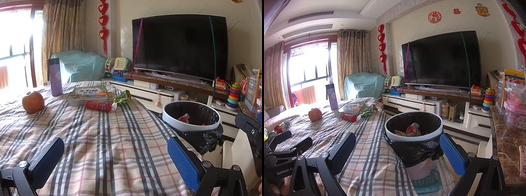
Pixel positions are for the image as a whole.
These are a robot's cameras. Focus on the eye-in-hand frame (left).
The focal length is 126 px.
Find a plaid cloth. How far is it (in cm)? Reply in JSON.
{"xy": [100, 141], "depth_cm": 27.1}
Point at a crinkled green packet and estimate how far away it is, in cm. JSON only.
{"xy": [122, 98], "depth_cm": 45.8}
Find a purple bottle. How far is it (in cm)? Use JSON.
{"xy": [56, 77], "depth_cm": 57.3}
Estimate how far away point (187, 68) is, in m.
1.166
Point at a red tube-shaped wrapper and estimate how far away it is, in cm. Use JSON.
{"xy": [98, 106], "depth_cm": 42.3}
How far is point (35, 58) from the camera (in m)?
2.094
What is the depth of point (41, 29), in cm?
190.8
